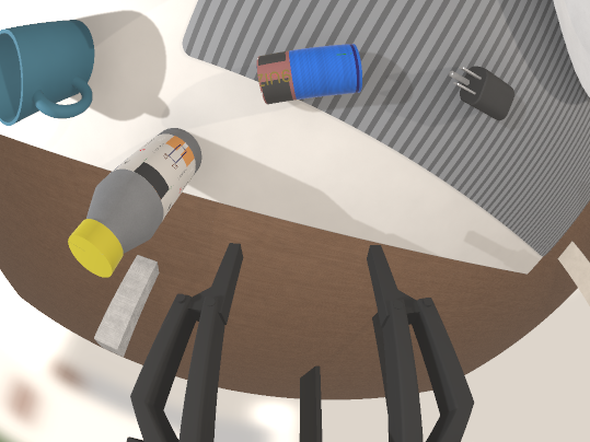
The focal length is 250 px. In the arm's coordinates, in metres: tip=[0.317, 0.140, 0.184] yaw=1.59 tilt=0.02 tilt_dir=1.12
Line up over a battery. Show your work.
Battery: pixel (310, 73)
Going straight down, the gripper lands at: (304, 178)
Offset right in the picture ≈ 0.002 m
Offset up in the picture ≈ 0.089 m
Picture right, in the arm's axes = (cos(yaw), sin(yaw)) = (cos(1.59), sin(1.59)) = (-0.019, 1.000)
Picture up, in the arm's axes = (-sin(yaw), cos(yaw)) = (-1.000, -0.019)
Move = offset right * picture right + offset up * picture up = 0.002 * (-0.019, 1.000) + 0.089 * (-1.000, -0.019) = (-0.089, 0.000) m
New position = tip + move = (0.317, 0.140) + (-0.089, 0.000) = (0.228, 0.140) m
Length of the move = sqrt((-0.089)^2 + 0.000^2) = 0.089 m
Lined up to begin with (within 0.02 m)? 0.089 >= 0.02, so no
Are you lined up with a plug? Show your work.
Plug: pixel (485, 91)
Going straight down, the gripper lands at: (304, 178)
Offset right in the picture ≈ 0.128 m
Offset up in the picture ≈ 0.093 m
Picture right, in the arm's axes = (cos(yaw), sin(yaw)) = (cos(1.59), sin(1.59)) = (-0.019, 1.000)
Picture up, in the arm's axes = (-sin(yaw), cos(yaw)) = (-1.000, -0.019)
Move = offset right * picture right + offset up * picture up = 0.128 * (-0.019, 1.000) + 0.093 * (-1.000, -0.019) = (-0.095, 0.126) m
New position = tip + move = (0.317, 0.140) + (-0.095, 0.126) = (0.222, 0.266) m
Length of the move = sqrt((-0.095)^2 + 0.126^2) = 0.158 m
Lined up (within 0.02 m)? 0.158 >= 0.02, so no
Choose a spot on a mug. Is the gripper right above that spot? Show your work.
Mug: pixel (56, 78)
Going straight down, the gripper lands at: (304, 178)
Offset right in the picture ≈ -0.186 m
Offset up in the picture ≈ 0.118 m
Picture right, in the arm's axes = (cos(yaw), sin(yaw)) = (cos(1.59), sin(1.59)) = (-0.019, 1.000)
Picture up, in the arm's axes = (-sin(yaw), cos(yaw)) = (-1.000, -0.019)
Move = offset right * picture right + offset up * picture up = -0.186 * (-0.019, 1.000) + 0.118 * (-1.000, -0.019) = (-0.114, -0.188) m
New position = tip + move = (0.317, 0.140) + (-0.114, -0.188) = (0.203, -0.048) m
Length of the move = sqrt((-0.114)^2 + (-0.188)^2) = 0.220 m
Lined up (within 0.02 m)? 0.220 >= 0.02, so no
